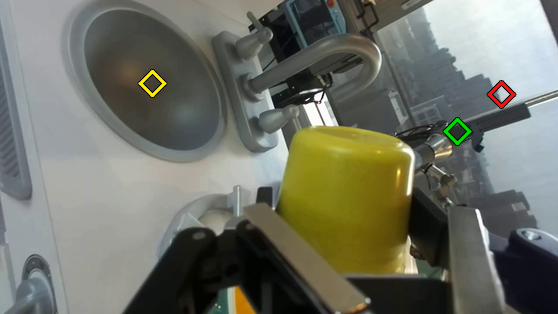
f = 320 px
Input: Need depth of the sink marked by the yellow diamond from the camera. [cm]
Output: about 30.9 cm
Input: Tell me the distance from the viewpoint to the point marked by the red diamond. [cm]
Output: about 290.3 cm
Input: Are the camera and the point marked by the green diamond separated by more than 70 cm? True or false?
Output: true
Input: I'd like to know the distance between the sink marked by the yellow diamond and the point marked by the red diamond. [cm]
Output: about 338.9 cm
